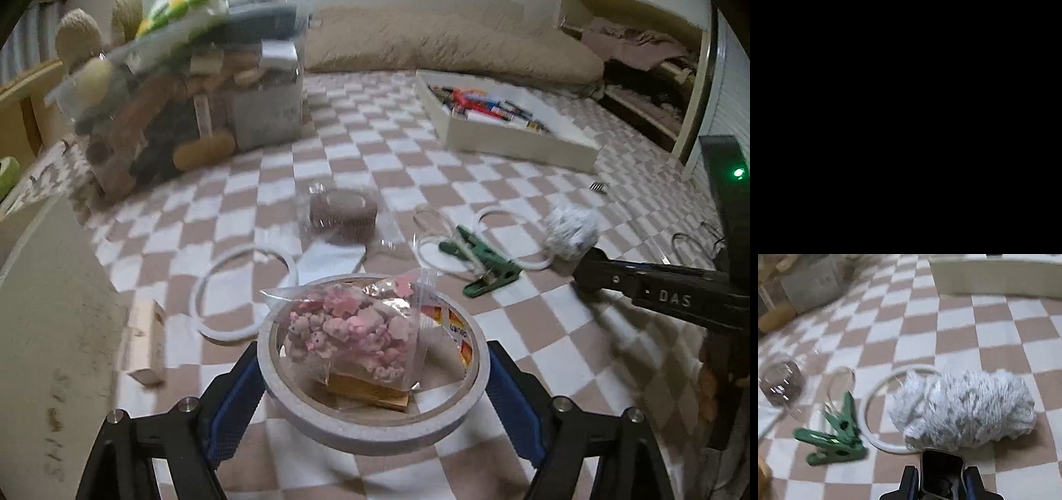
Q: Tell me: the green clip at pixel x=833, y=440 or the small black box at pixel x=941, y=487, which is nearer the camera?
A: The small black box, by the look of it.
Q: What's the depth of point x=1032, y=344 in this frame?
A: I'd say 19 centimeters.
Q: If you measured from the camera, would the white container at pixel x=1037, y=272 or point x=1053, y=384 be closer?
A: That would be point x=1053, y=384.
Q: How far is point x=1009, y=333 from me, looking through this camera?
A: Somewhere near 21 centimeters.
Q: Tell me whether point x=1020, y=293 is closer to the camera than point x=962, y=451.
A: no
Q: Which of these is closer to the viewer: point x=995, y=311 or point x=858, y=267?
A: Point x=995, y=311 is closer to the camera.
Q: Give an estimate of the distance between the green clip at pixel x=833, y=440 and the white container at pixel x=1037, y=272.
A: Best guess: 25 centimeters.
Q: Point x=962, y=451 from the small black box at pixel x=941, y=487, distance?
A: roughly 4 centimeters
